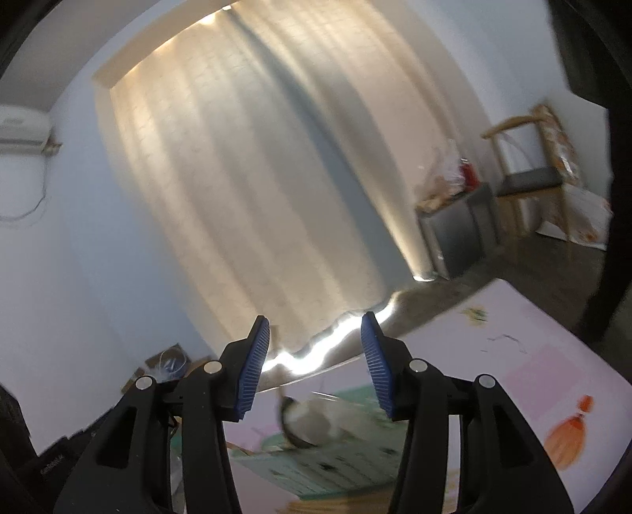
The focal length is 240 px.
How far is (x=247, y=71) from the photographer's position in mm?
1089

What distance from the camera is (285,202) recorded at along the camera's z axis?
1256 millimetres

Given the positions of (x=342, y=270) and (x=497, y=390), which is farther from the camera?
(x=342, y=270)

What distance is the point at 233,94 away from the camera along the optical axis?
1.112 m

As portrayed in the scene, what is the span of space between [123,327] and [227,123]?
1373mm

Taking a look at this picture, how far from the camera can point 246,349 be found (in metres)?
0.090

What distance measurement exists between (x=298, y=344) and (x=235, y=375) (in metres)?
1.460

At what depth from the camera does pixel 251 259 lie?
1302 millimetres

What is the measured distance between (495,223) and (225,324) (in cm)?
177.8

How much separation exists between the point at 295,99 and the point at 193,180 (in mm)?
731

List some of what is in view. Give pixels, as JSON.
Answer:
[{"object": "basket", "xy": [328, 471]}]

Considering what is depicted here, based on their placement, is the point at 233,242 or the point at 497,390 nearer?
the point at 497,390

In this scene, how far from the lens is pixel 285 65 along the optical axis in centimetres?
111.1

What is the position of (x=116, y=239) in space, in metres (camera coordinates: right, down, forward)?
(-1.207, -0.131, 1.130)

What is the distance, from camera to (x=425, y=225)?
123.5 centimetres

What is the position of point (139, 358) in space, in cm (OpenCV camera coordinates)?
(-111.5, 62.0, 117.2)

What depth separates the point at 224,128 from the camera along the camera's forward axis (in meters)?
1.144
